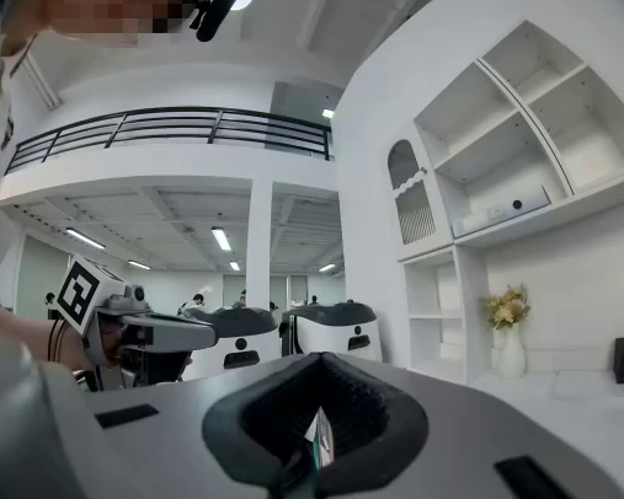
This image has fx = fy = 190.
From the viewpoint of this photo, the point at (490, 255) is 23.1 in away.
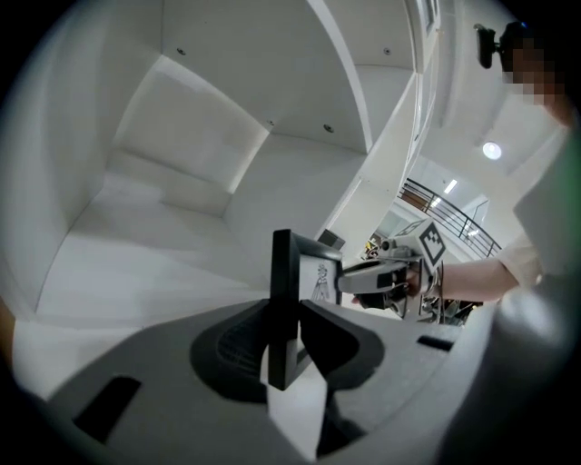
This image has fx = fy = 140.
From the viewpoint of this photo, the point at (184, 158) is 8.0 in away.
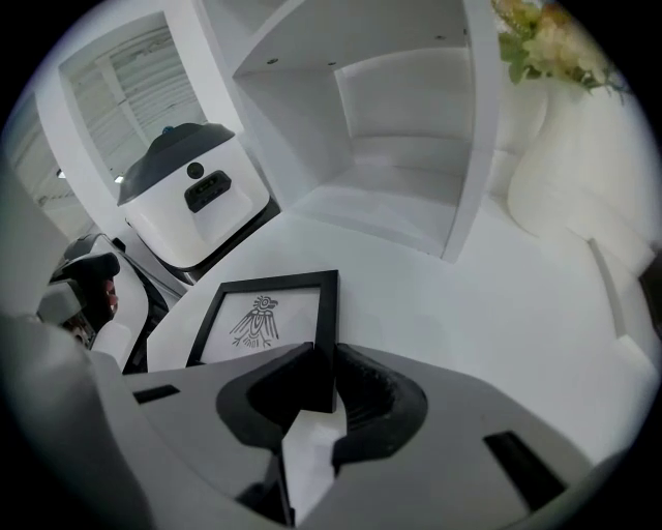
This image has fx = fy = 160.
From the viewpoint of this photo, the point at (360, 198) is 9.4 in away.
